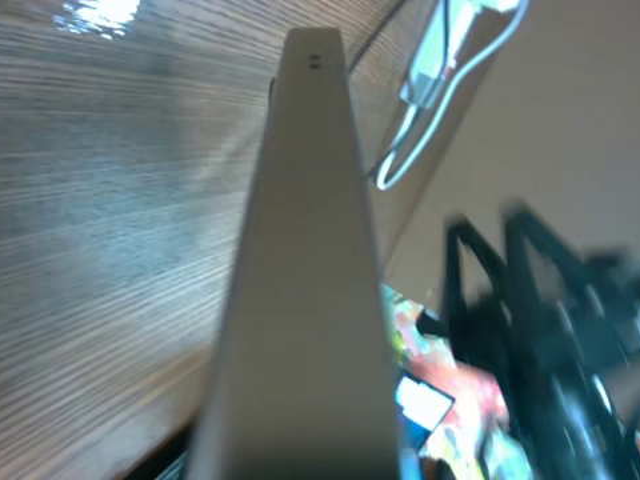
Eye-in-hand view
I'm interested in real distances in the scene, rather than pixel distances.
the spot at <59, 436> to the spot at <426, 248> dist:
77 centimetres
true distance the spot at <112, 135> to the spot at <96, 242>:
5 centimetres
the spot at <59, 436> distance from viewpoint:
24 centimetres
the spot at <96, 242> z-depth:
19 centimetres
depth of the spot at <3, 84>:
12 centimetres
